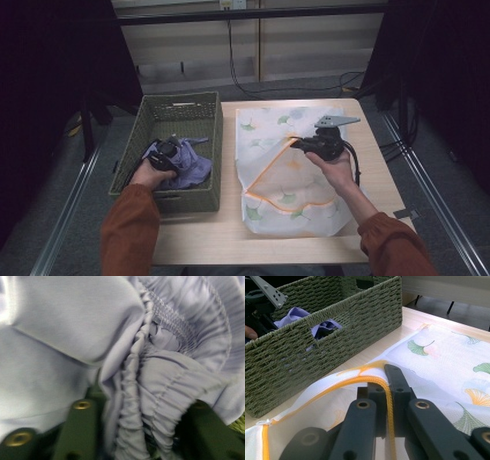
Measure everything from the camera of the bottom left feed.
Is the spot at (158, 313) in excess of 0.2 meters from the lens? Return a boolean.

False

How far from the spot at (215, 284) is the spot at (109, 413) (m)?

0.080 meters.

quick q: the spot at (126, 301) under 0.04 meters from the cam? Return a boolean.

False

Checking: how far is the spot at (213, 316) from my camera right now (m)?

0.086 meters.

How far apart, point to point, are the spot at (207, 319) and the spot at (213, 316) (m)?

0.003 meters.

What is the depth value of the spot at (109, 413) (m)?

0.074 meters.

